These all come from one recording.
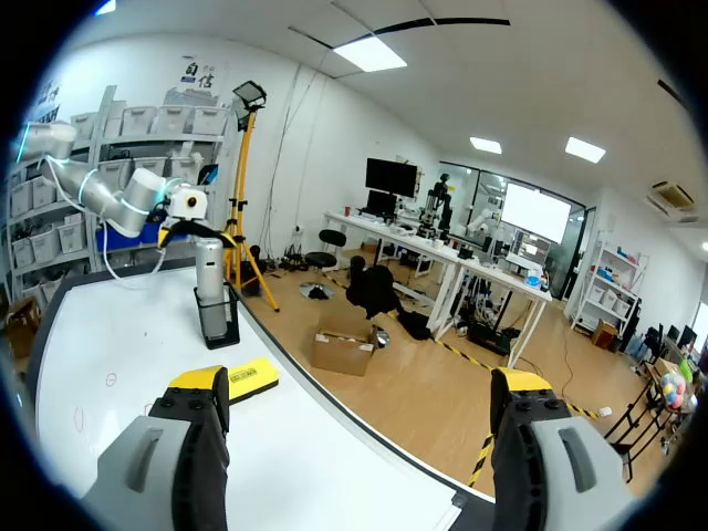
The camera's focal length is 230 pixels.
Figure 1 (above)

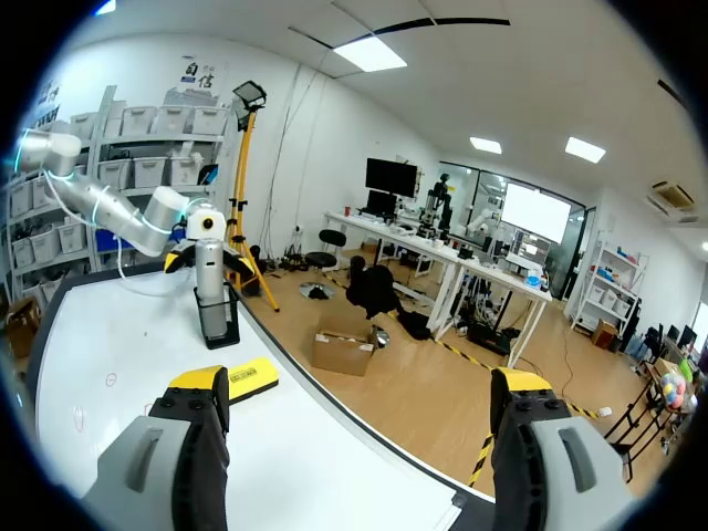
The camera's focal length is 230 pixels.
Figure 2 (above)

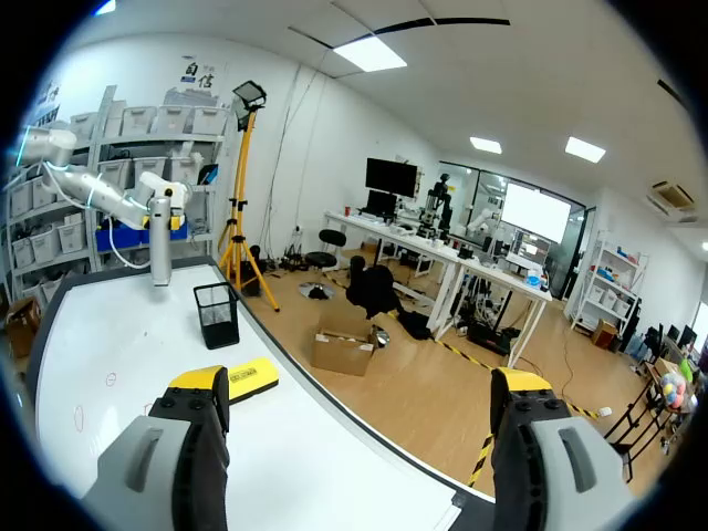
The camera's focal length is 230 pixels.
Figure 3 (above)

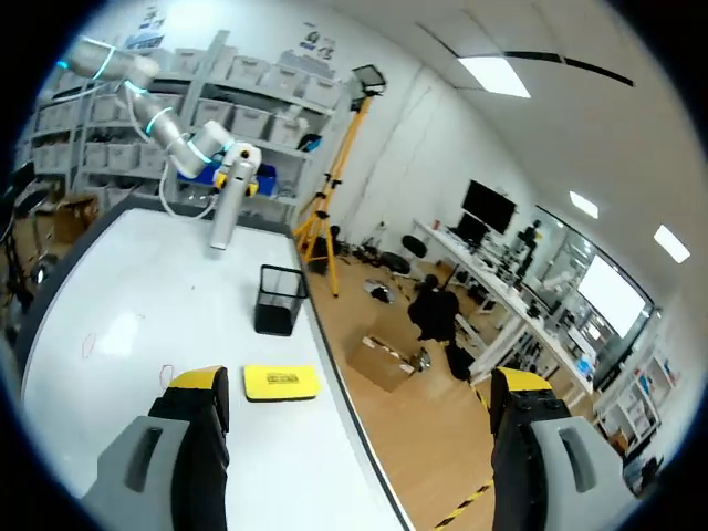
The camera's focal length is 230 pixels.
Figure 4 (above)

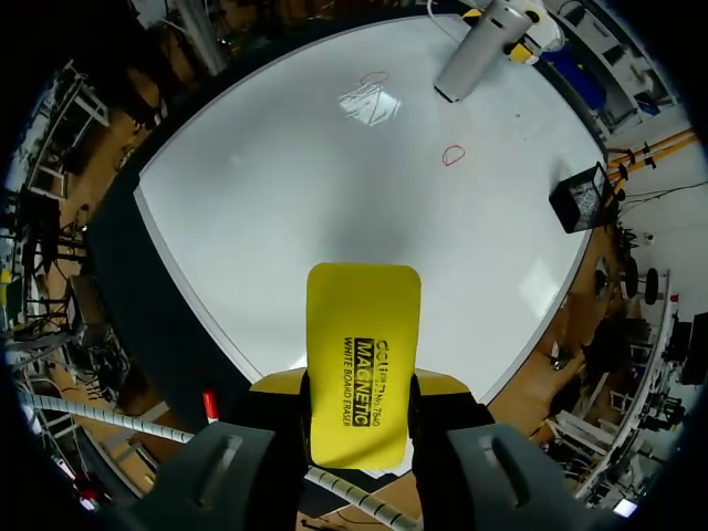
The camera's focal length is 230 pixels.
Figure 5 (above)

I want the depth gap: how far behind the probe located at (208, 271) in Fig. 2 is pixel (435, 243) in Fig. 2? 1.65 meters
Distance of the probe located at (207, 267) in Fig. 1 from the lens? 0.32 meters
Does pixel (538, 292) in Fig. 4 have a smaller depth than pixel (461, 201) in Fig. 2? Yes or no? yes
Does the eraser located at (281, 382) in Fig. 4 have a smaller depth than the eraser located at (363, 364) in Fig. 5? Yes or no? no
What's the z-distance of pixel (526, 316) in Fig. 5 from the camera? 0.25 meters
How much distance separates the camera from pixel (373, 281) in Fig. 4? 2.45 meters
